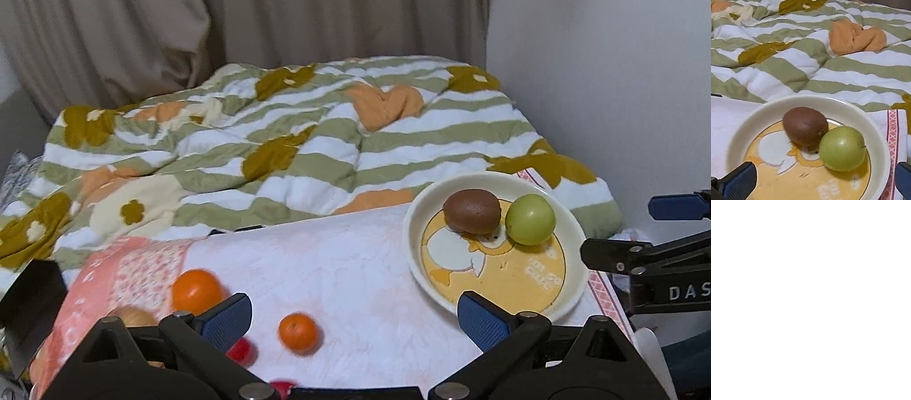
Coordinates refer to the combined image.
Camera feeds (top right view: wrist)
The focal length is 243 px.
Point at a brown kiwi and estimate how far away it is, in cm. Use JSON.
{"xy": [805, 125], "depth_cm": 29.5}
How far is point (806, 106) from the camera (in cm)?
34.5
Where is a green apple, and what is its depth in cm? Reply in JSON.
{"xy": [842, 148], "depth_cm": 26.4}
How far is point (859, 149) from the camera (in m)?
0.264
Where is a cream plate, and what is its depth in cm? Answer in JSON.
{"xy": [749, 129], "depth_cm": 31.5}
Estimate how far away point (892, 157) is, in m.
0.301
